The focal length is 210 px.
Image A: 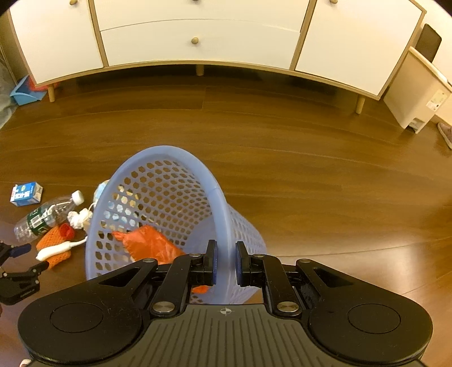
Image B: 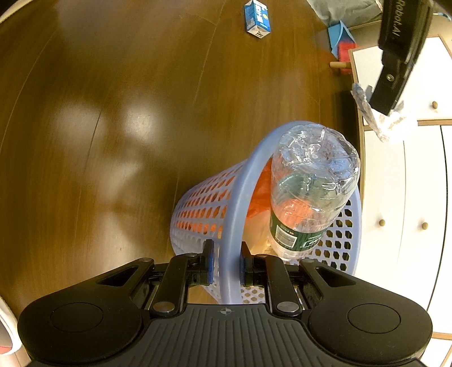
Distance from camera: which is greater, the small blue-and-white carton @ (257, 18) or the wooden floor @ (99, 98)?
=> The small blue-and-white carton is further.
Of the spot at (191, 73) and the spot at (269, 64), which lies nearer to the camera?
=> Pretty sure it's the spot at (191, 73).
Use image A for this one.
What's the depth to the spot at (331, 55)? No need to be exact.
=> That's 0.50 m.
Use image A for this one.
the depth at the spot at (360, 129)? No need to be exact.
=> 0.68 m from the camera.
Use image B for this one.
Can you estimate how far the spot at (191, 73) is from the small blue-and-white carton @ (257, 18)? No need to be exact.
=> Around 0.26 m, point to point.
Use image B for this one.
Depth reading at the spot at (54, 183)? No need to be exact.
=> The spot at (54, 183) sits about 0.21 m away.
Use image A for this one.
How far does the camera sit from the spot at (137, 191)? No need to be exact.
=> The camera is 0.24 m from the spot at (137, 191).
